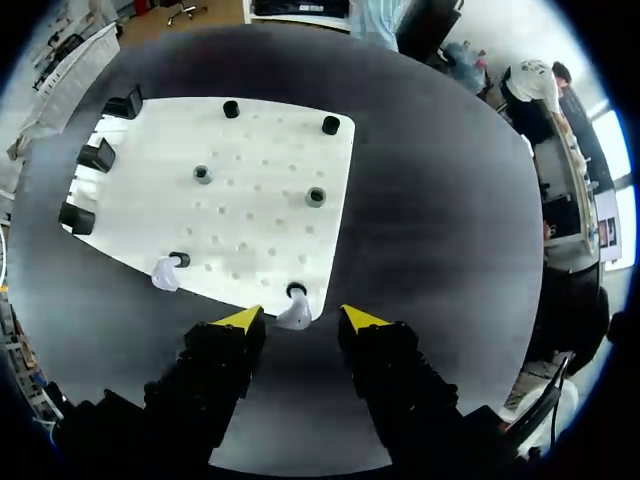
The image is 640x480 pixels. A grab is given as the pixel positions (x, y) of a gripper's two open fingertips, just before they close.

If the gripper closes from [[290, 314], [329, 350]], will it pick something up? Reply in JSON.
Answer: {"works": false, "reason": "finger_hits_object"}

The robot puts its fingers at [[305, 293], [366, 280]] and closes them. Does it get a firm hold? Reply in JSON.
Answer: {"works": false, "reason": "finger_hits_object"}

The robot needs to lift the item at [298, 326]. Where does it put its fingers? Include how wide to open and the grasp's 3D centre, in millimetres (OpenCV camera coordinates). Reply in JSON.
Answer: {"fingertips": [[260, 305], [323, 294]], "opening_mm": 40, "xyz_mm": [-10, 41, 124]}

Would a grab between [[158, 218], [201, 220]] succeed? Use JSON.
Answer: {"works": false, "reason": "misses"}

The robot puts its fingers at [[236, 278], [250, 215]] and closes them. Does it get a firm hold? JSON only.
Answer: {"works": false, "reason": "misses"}

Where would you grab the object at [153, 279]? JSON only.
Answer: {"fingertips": [[174, 297], [184, 239]]}

